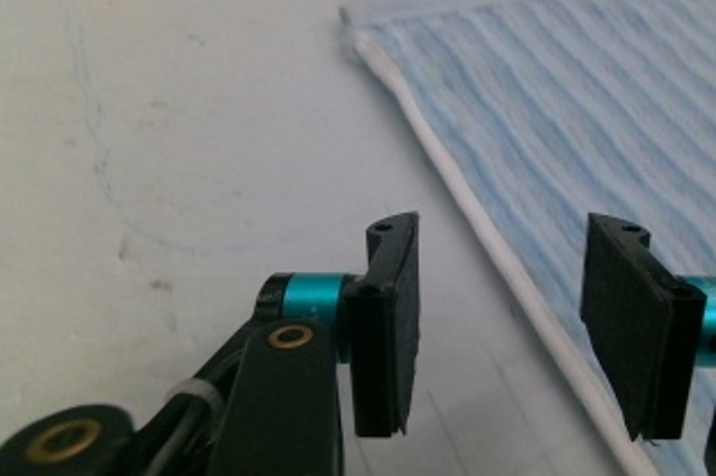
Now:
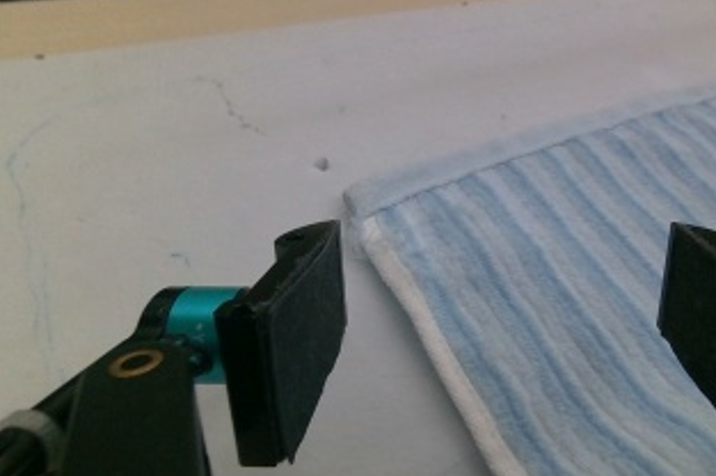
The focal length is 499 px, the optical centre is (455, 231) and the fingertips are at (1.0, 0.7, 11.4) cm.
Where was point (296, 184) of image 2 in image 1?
[301, 3]
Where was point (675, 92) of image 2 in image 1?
out of view
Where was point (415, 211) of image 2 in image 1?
[402, 31]
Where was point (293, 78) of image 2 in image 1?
out of view
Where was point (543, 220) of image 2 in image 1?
[514, 51]
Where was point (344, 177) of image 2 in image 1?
[342, 0]
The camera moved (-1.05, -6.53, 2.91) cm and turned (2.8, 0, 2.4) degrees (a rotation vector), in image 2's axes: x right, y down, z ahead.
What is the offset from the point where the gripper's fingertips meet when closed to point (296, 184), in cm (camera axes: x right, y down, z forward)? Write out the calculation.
Same point in image 1: (301, 3)
Lens distortion: small
Without the rotation = (301, 3) rotated by (-2.8, 0, -2.4) degrees = (295, 38)
Parallax in y = 38 - 184 = -146 px
Pixels from centre = 38 - 231 = -193 px
Depth = (focal length × move down - pixels from centre × move ahead) / parallax = (499 × (-6.53) - (-193) × 2.91) / (-146) = (-3258.47 - (-561.63)) / (-146) = -2696.84 / (-146) = 18.5 cm
Right of the camera = (x - centre x) × depth / focal length = (296 - 455) × 18.5 / 499 = -5.9 cm
Down from the camera = (y - centre y) × depth / focal length = (184 - 231) × 18.5 / 499 = -1.7 cm
From the fingertips = (right, down, depth) - fingertips = (-5.9, -1.7, 18.5) - (1.0, 0.7, 11.4) = (-6.9, -2.4, 7.1) cm
Would closing now pinch that exact spot? no
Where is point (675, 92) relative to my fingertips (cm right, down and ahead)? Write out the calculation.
Same point in image 1: out of view, so can't triangulate
Depth by eye ≈ 26.3 cm
Right of the camera = (x - centre x) × depth / focal length = (675 - 455) × 26.3 / 499 = 11.6 cm
Down from the camera = (y - centre y) × depth / focal length = (92 - 231) × 26.3 / 499 = -7.3 cm
From the fingertips = (right, down, depth) - fingertips = (11.6, -7.3, 26.3) - (1.0, 0.7, 11.4) = (10.6, -8.0, 14.9) cm
Would closing now pinch that exact spot? no
